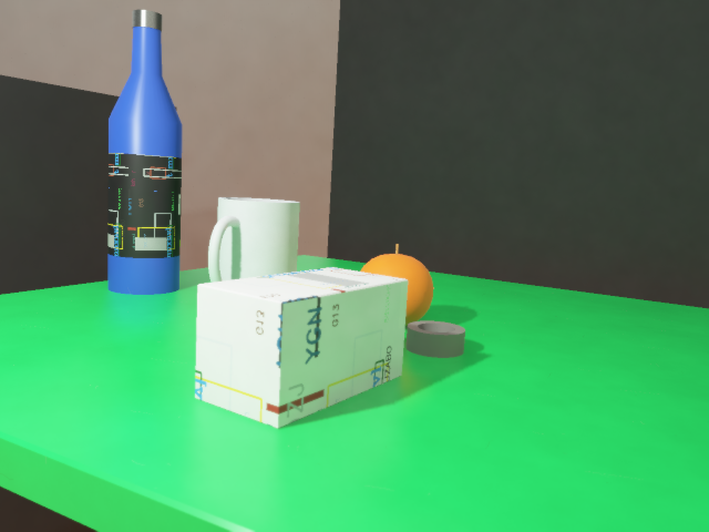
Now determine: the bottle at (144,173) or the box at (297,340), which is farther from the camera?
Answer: The bottle, it's more distant.
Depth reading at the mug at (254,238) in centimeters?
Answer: I'd say 58.1 centimetres.
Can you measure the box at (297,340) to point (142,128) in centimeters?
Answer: About 40.9 centimetres, straight-line.
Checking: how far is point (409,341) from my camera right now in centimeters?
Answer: I'd say 50.6 centimetres.
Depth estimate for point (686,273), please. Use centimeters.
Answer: Looks like 88.0 centimetres.
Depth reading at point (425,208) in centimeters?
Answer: It's 107.9 centimetres away.
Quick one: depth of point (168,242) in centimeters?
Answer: Around 68.5 centimetres.
